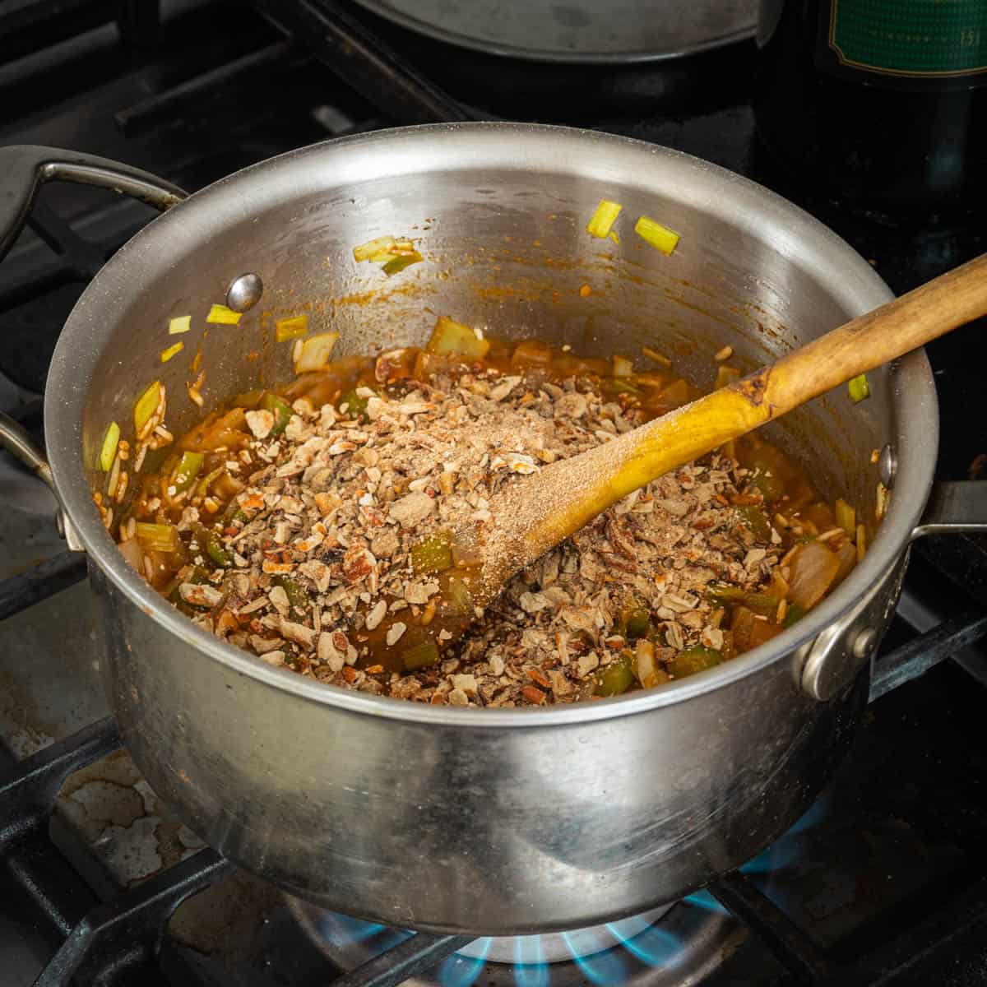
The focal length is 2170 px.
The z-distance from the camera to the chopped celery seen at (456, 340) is 63 centimeters.
